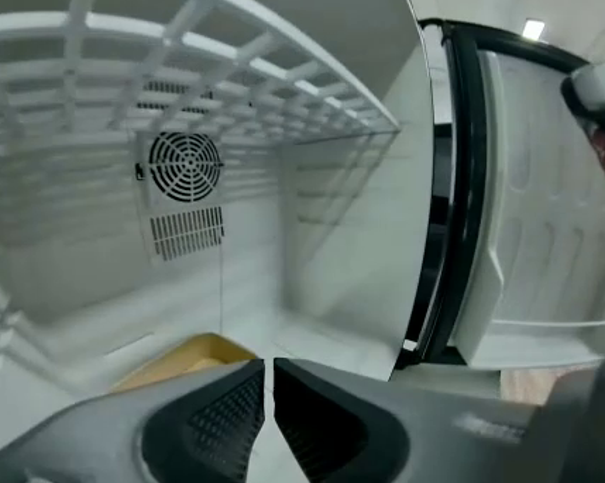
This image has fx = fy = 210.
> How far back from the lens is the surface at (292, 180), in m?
0.333 meters
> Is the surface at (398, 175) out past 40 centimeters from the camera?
no
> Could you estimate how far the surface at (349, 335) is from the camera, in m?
0.318 meters
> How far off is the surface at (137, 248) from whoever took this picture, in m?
0.171 meters
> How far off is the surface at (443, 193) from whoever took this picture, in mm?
228 millimeters
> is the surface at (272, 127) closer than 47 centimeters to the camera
yes
